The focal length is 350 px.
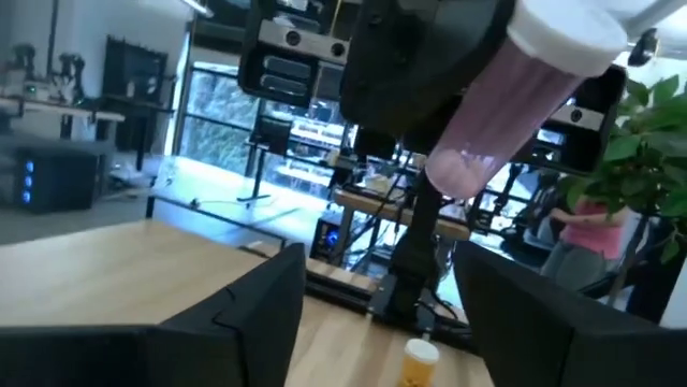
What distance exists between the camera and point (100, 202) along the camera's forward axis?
10.617 feet

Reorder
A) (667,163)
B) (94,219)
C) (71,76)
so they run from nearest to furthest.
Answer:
(667,163)
(94,219)
(71,76)

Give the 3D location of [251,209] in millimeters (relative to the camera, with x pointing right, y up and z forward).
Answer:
(-1105, -141, 4036)

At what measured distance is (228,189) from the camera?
4456 mm

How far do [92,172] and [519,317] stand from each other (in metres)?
3.60

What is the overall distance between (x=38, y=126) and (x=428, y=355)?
3.94m

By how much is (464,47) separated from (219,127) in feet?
15.76

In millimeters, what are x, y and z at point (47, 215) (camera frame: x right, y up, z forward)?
(-2331, -145, 2678)

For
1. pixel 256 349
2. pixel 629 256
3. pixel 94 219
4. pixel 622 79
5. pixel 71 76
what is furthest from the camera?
pixel 71 76

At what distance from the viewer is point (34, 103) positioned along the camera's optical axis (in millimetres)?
2971

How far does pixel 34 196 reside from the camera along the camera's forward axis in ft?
8.54

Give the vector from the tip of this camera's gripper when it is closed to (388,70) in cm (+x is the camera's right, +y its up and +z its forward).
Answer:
(0.7, 7.1, 3.3)

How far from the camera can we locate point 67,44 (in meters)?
3.28

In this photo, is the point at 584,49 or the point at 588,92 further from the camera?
the point at 588,92

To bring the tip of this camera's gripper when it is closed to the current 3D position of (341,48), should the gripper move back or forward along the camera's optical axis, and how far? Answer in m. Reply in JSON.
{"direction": "forward", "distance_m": 0.050}

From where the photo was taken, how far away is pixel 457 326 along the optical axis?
25.95 inches

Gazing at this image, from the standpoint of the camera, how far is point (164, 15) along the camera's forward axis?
3940 millimetres

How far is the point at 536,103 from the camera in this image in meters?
0.10

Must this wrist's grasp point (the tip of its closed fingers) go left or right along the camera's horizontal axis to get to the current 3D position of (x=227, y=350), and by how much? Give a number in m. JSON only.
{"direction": "left", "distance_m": 0.029}

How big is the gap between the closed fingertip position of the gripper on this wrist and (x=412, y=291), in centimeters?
57.9

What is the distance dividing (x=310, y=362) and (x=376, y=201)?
1.57 m

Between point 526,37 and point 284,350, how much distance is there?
0.10m

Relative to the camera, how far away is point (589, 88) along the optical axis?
180 millimetres

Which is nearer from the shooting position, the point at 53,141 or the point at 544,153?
the point at 544,153

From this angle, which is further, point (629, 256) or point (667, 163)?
point (629, 256)

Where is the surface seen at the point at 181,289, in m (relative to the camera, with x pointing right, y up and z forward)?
(-0.150, -0.084, 0.314)

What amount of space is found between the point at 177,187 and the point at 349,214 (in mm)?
2831
